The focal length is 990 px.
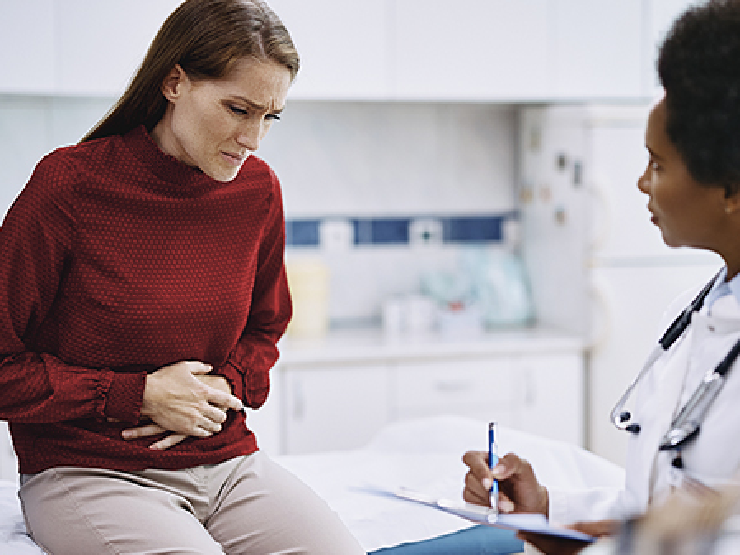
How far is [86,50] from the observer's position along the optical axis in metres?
3.18

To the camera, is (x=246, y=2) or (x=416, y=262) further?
(x=416, y=262)

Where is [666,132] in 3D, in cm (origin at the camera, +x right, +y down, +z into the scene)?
(37, -18, 121)

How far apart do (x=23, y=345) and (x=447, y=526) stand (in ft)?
2.99

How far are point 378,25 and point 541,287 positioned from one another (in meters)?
1.21

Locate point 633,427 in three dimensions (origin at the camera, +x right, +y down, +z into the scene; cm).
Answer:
(36, 20, 133)

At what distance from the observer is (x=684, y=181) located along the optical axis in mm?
1210

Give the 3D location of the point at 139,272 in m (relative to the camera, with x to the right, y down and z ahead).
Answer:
(-0.40, -0.01, 1.74)

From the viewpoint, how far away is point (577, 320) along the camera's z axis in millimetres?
3642

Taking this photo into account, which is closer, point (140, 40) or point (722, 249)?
point (722, 249)

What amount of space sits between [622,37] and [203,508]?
2611mm

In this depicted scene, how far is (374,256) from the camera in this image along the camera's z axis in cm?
396

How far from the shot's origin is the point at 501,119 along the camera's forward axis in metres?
4.06

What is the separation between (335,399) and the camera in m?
3.39

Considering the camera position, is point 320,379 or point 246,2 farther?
point 320,379

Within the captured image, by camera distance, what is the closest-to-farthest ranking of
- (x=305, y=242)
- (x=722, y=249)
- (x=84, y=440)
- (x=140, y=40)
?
(x=722, y=249)
(x=84, y=440)
(x=140, y=40)
(x=305, y=242)

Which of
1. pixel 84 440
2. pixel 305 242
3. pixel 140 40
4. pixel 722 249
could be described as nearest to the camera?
pixel 722 249

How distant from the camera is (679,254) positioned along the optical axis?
3.62 metres

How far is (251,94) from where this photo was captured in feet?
5.71

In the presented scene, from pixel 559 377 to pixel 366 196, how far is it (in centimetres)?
104

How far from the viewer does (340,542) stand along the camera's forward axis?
174 centimetres

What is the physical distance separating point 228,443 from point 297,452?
1536 mm

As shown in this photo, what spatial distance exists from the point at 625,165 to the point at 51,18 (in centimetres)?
199
